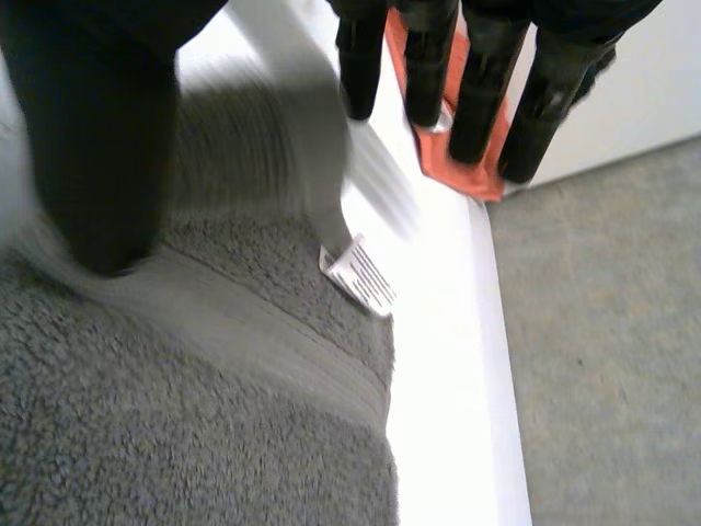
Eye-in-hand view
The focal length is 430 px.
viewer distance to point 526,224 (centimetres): 82
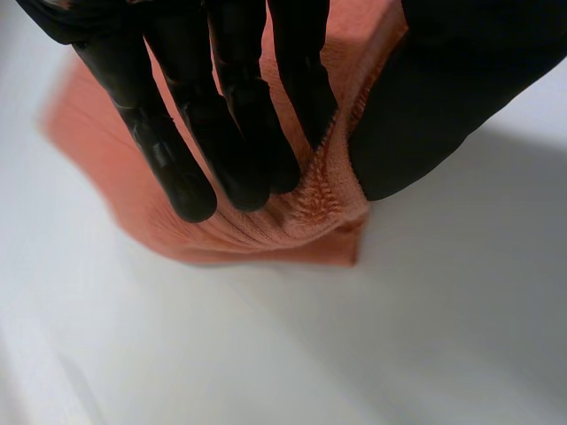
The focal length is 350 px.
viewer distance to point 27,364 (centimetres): 32
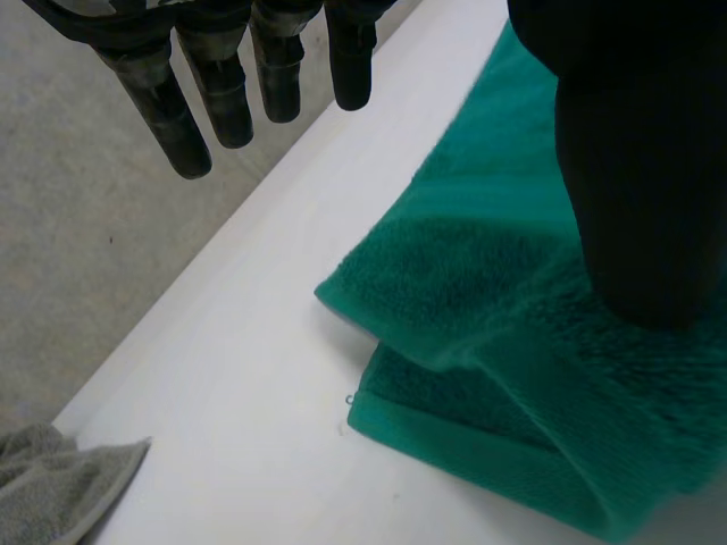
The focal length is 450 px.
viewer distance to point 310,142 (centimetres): 62
